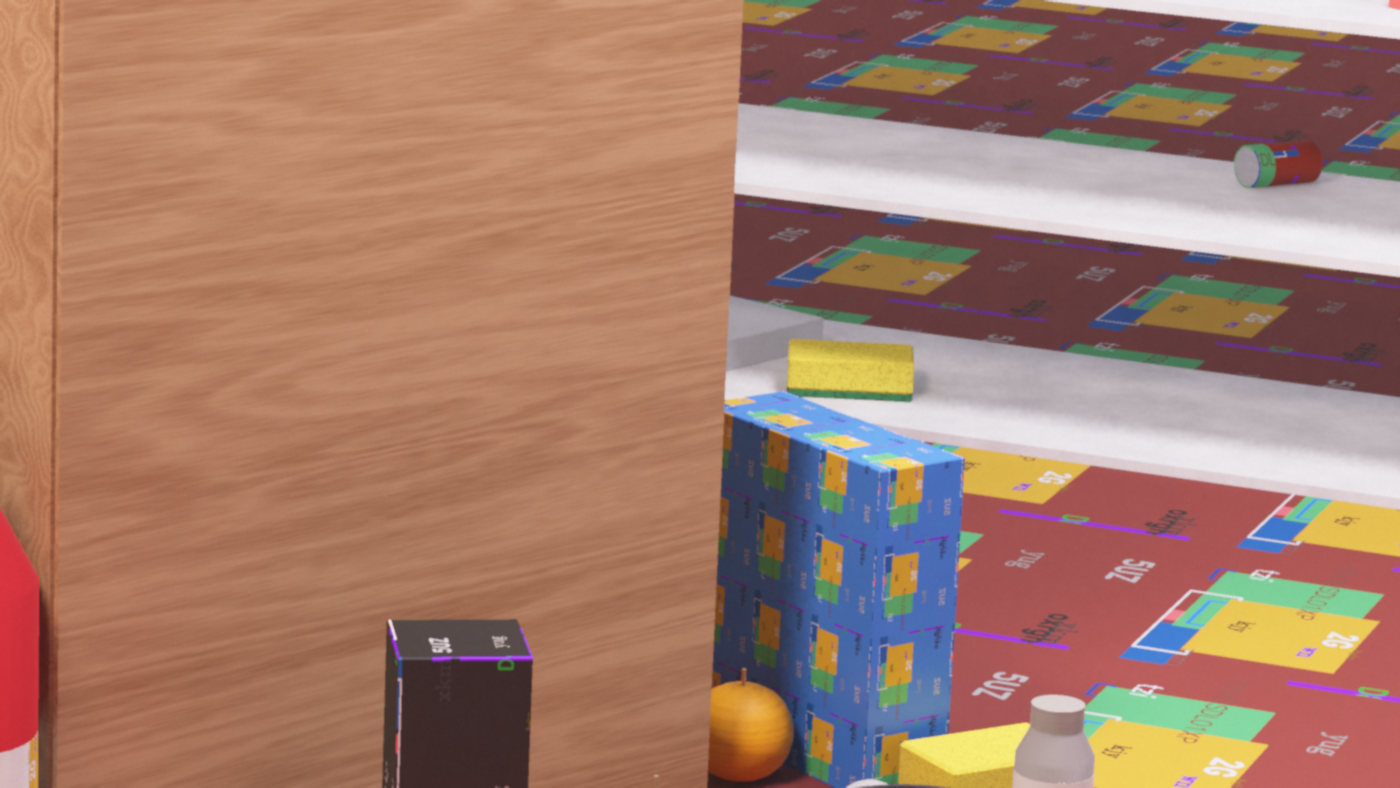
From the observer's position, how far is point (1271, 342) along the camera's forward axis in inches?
152.09

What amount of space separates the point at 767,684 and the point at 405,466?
401 mm

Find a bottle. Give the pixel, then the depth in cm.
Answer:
(1055, 746), 259.4 cm

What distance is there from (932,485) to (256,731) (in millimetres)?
474

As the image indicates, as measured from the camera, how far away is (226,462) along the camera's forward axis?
236.7 centimetres

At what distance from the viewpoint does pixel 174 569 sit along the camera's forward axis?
235.6 cm

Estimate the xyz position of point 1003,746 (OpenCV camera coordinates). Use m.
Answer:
(0.177, 0.205, 2.715)

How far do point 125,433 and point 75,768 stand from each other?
0.171 meters

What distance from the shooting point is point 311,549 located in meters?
2.423

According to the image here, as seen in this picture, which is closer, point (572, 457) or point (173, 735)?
point (173, 735)

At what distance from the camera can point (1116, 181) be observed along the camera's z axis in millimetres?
3586

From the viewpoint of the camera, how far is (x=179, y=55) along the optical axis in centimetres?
228.8

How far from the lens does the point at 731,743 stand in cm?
271.8

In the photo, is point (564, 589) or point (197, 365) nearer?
point (197, 365)

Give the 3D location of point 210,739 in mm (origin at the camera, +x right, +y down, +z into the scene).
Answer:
(-252, 178, 2398)

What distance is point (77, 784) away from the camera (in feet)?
7.672

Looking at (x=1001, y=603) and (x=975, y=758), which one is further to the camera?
(x=1001, y=603)

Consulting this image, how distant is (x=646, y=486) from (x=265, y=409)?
0.296 meters
